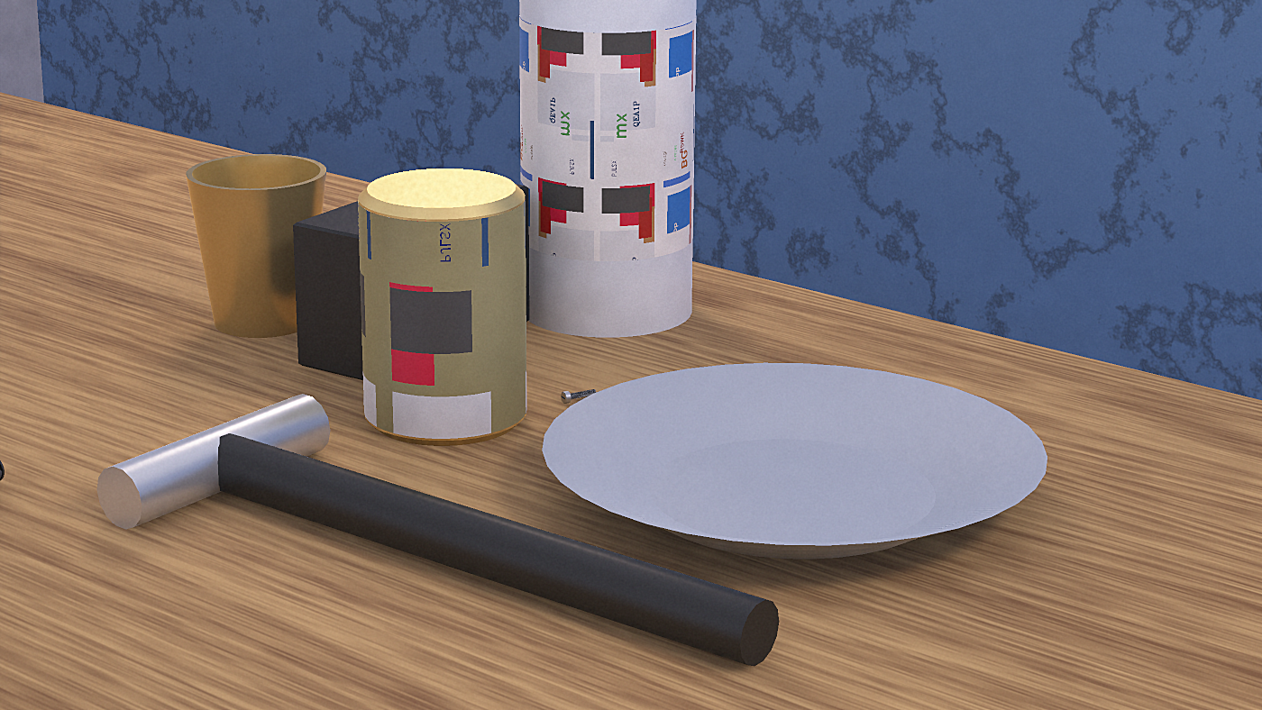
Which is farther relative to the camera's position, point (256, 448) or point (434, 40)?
point (434, 40)

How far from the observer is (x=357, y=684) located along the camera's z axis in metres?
0.908

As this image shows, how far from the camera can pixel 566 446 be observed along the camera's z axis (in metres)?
1.075

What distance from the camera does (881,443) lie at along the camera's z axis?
1.121 meters

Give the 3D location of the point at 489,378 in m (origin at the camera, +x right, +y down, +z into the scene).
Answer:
(-0.062, 0.011, 1.124)

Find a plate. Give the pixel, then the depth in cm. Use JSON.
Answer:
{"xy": [794, 457], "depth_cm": 111.0}

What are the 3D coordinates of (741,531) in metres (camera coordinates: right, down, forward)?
(0.045, 0.072, 1.032)

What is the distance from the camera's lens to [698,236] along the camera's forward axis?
1613 mm

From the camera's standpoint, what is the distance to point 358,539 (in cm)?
103.2

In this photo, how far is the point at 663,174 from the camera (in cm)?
125.8

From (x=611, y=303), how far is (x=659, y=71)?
0.119 m

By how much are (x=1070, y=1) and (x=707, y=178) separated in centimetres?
29.0

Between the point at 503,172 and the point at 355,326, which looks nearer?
the point at 355,326

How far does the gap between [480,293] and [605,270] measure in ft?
0.539

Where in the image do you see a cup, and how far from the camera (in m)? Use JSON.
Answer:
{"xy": [253, 236], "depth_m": 1.246}

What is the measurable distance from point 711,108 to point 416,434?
1.678 ft

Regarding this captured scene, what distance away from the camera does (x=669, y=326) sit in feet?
4.225

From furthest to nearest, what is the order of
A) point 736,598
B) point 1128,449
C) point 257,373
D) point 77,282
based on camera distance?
point 77,282 → point 257,373 → point 1128,449 → point 736,598

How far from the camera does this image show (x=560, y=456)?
1061 mm
